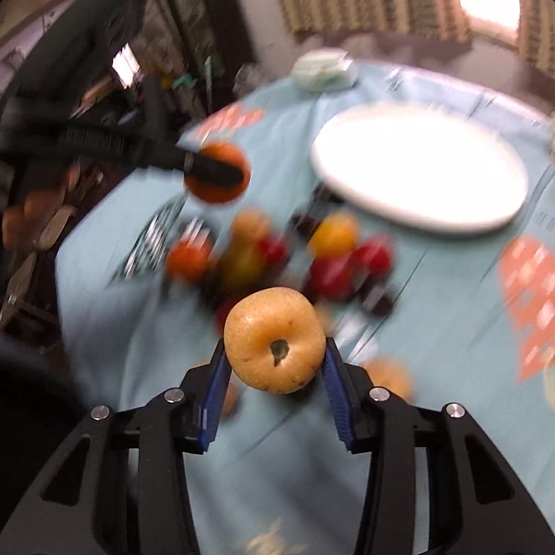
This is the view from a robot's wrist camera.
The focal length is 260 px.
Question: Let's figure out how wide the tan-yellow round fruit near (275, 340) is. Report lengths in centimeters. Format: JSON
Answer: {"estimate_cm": 4.3}

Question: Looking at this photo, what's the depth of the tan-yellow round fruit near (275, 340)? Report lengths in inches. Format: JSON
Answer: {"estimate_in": 4.3}

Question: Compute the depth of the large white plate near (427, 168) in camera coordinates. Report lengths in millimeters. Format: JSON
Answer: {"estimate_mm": 249}

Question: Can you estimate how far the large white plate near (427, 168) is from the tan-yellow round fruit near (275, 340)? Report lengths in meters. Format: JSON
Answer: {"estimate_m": 0.271}

